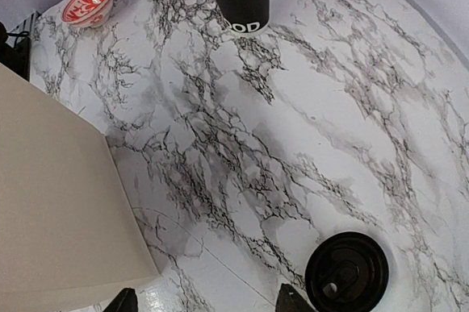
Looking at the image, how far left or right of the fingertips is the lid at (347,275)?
14.7cm right.

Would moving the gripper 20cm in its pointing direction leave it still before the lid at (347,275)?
Nope

